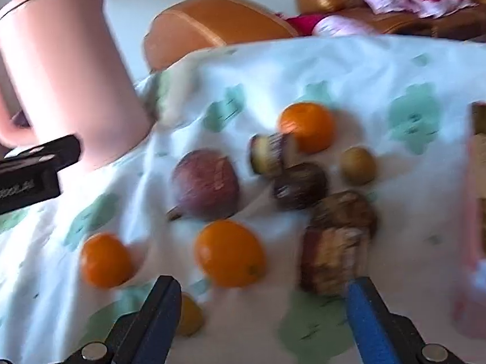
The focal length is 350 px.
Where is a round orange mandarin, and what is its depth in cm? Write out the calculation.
Pixel: (229, 253)
Opposite edges: (194, 254), (266, 254)
Apparent span = 266 - 194 = 72 px
Actual span: about 4.0 cm
Distance = focal length * actual span / apparent span = 350 * 4.0 / 72 = 19.4 cm
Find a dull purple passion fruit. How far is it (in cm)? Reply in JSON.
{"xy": [206, 183], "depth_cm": 21.4}
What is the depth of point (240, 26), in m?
1.14
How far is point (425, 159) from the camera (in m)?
0.24
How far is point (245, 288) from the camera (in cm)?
18.8
